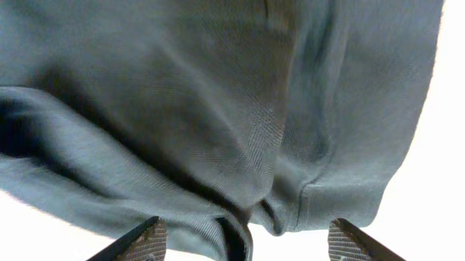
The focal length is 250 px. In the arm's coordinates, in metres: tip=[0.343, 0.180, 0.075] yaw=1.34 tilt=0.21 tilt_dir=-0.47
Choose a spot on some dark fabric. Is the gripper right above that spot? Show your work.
Dark fabric: at (292, 127)
Going straight down, the gripper lands at: (253, 121)
Gap right in the picture: about 0.022 m
Gap up in the picture: about 0.005 m (measured parallel to the ground, though from here the point appears below the landing spot)
Picture right, in the arm's axes = (cos(yaw), sin(yaw)) = (cos(1.34), sin(1.34)) = (0.229, 0.973)
Picture up, in the arm's axes = (-sin(yaw), cos(yaw)) = (-0.973, 0.229)
Move = gap right * picture right + gap up * picture up = 0.022 * (0.229, 0.973) + 0.005 * (-0.973, 0.229) = (0.000, 0.023) m
Target = tip + move = (0.343, 0.180) + (0.000, 0.023) = (0.343, 0.203) m
Distance to move = sqrt(0.000^2 + 0.023^2) = 0.023 m
Lined up (within 0.02 m)? 0.023 >= 0.02, so no
